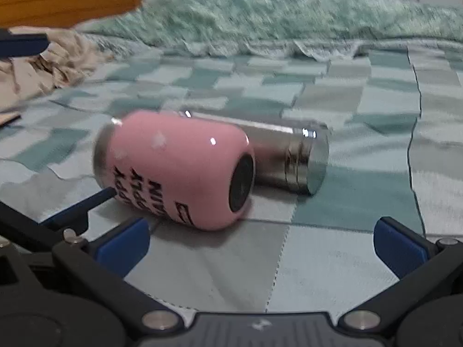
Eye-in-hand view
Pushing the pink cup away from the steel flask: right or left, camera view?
left
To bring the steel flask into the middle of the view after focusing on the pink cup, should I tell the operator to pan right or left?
right
